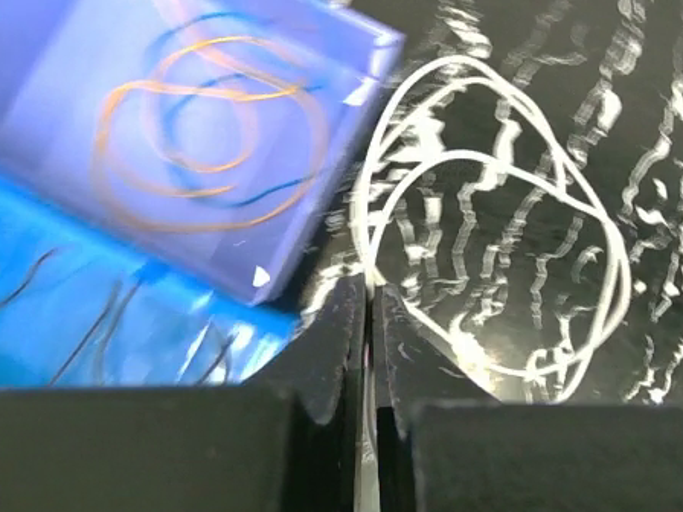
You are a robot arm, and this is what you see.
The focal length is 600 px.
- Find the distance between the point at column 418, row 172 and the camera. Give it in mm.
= 393
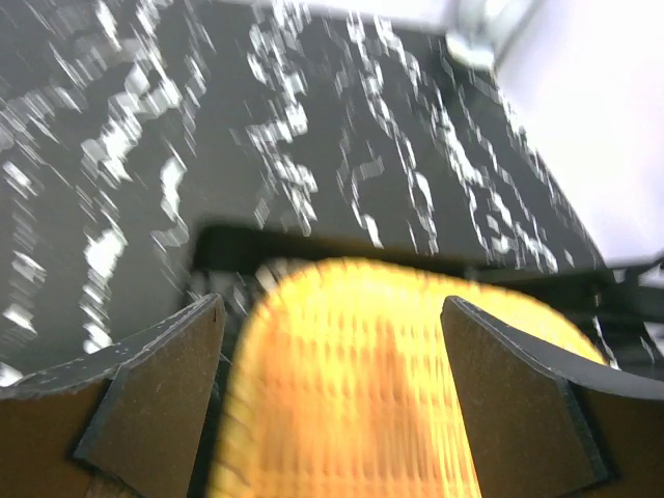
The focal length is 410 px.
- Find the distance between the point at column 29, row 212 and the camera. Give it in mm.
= 242
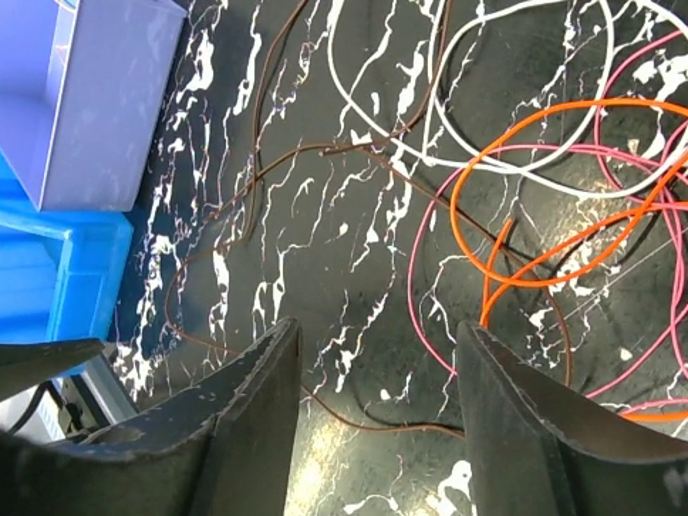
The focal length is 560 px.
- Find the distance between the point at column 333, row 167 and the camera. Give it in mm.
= 307
